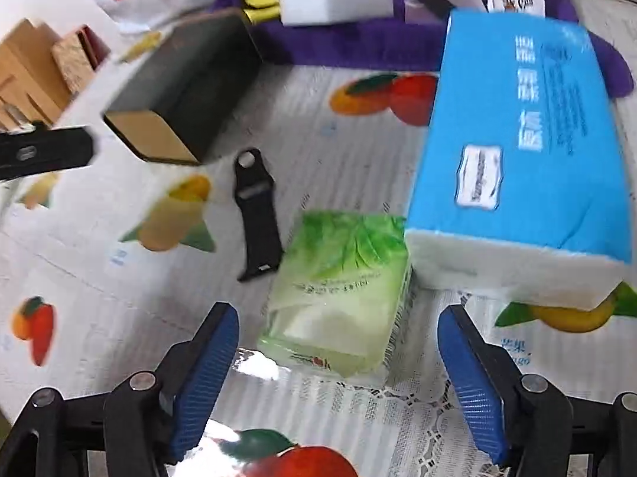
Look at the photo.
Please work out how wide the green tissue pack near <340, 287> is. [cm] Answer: About 5.6 centimeters, judging by the image.
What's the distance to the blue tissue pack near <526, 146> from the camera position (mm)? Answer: Roughly 123 millimeters from the viewpoint.
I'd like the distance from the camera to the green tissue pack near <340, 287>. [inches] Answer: I'd say 5.9 inches.
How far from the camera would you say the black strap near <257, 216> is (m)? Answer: Estimated at 0.212 meters.
